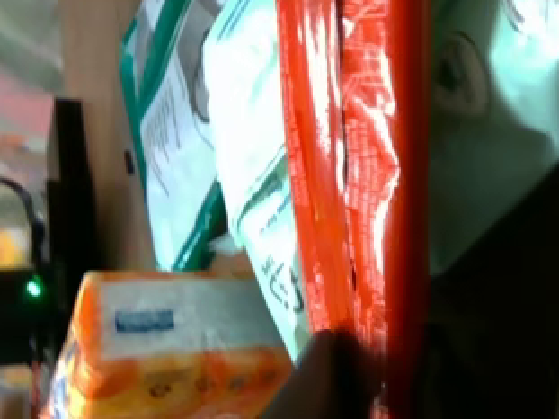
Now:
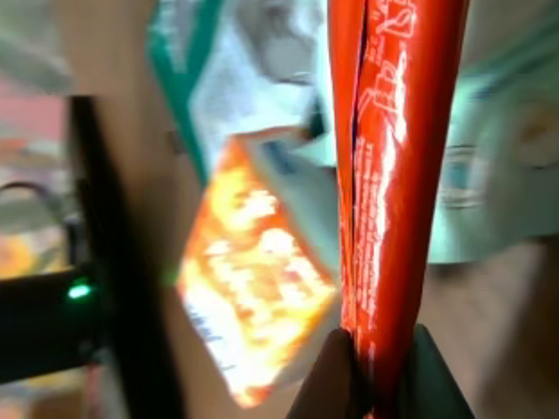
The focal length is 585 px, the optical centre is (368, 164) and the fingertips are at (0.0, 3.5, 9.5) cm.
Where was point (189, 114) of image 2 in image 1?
[141, 136]
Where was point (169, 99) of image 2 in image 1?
[129, 118]
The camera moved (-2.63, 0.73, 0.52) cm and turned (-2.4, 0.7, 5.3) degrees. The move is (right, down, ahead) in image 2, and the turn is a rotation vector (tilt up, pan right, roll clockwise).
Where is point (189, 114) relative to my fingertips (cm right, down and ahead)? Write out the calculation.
In image 1: (141, 136)
Lens distortion: small
With the camera's turn undone = (141, 136) rotated by (2.4, -0.7, -5.3) degrees = (129, 133)
Disparity in x = 129 - 189 = -60 px
Pixels from centre = 129 - 368 = -239 px
Depth = (focal length * move right - pixels from centre * move ahead) / disparity = (585 * (-2.63) - (-239) * 0.52) / (-60) = (-1538.55 - (-124.28)) / (-60) = -1414.27 / (-60) = 23.6 cm
Right of the camera = (x - centre x) * depth / focal length = (189 - 368) * 23.6 / 585 = -7.2 cm
Down from the camera = (y - centre y) * depth / focal length = (114 - 164) * 23.6 / 585 = -2.0 cm
Offset = (right, down, depth) - fingertips = (-7.2, -2.0, 23.6) - (0.0, 3.5, 9.5) = (-7.2, -5.5, 14.1) cm
Between the fingers? no
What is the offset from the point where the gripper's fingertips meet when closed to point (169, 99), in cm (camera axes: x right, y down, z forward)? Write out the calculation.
In image 1: (129, 118)
Lens distortion: small
With the camera's turn undone = (129, 118) rotated by (2.4, -0.7, -5.3) degrees = (115, 116)
Disparity in x = 115 - 169 = -54 px
Pixels from centre = 115 - 368 = -253 px
Depth = (focal length * move right - pixels from centre * move ahead) / disparity = (585 * (-2.63) - (-253) * 0.52) / (-54) = (-1538.55 - (-131.56)) / (-54) = -1406.99 / (-54) = 26.1 cm
Right of the camera = (x - centre x) * depth / focal length = (169 - 368) * 26.1 / 585 = -8.9 cm
Down from the camera = (y - centre y) * depth / focal length = (99 - 164) * 26.1 / 585 = -2.9 cm
Offset = (right, down, depth) - fingertips = (-8.9, -2.9, 26.1) - (0.0, 3.5, 9.5) = (-8.9, -6.4, 16.6) cm
Between the fingers? no
